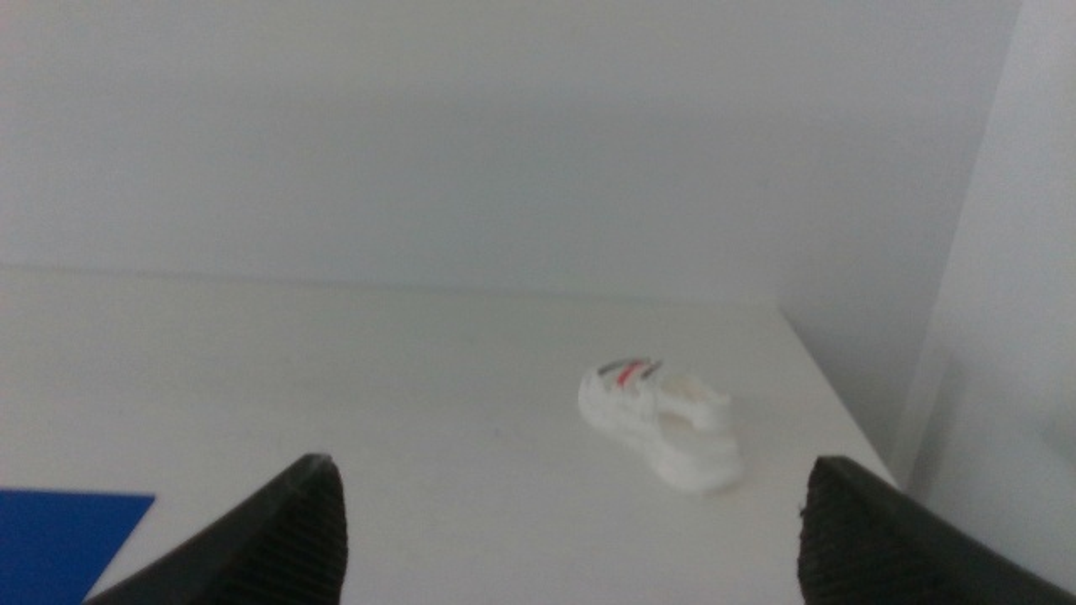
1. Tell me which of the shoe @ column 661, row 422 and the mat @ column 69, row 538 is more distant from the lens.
The shoe
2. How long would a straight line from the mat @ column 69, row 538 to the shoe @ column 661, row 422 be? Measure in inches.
About 12.0 in
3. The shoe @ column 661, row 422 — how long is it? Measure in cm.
About 10.7 cm
